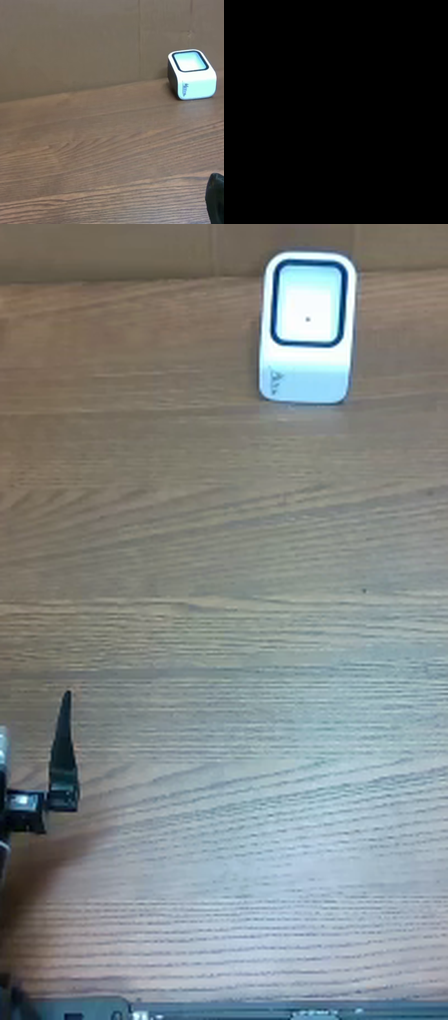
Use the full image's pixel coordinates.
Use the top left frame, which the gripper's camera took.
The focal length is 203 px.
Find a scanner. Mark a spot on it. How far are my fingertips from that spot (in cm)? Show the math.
Where the fingertips would meet: pixel (95, 184), depth ≈ 9.5 cm
Scanner: pixel (192, 75), depth ≈ 46.8 cm
Forward = object depth - fingertip depth = 46.8 - 9.5 = 37.3 cm
Right of the fingertips ≈ 22.0 cm
Down from the fingertips ≈ -12.3 cm
Distance = sqrt(forward^2 + right^2 + down^2) = sqrt(37.3^2 + 22.0^2 + (-12.3)^2) = 45.0 cm
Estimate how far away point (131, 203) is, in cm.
27.0
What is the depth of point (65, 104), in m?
0.55
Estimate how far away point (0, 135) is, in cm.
45.8
